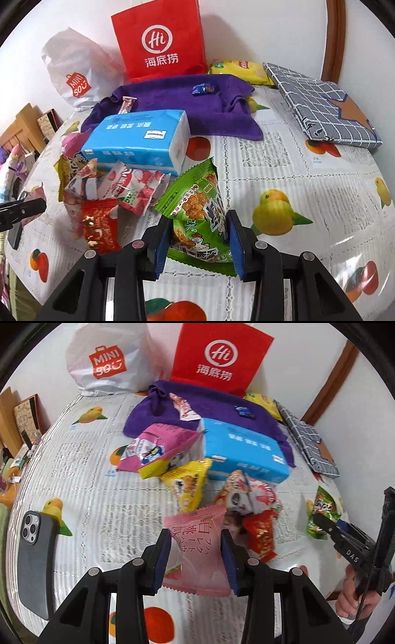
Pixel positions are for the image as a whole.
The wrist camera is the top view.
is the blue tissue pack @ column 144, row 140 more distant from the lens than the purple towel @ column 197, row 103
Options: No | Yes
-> No
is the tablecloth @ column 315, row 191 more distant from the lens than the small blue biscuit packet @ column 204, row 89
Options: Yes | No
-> No
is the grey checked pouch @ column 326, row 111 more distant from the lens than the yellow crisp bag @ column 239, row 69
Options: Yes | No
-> No
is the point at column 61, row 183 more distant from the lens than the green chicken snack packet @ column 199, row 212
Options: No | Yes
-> Yes
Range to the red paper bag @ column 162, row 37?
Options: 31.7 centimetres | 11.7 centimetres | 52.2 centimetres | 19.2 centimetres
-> 31.7 centimetres
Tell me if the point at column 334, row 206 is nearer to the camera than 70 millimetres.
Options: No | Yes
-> No
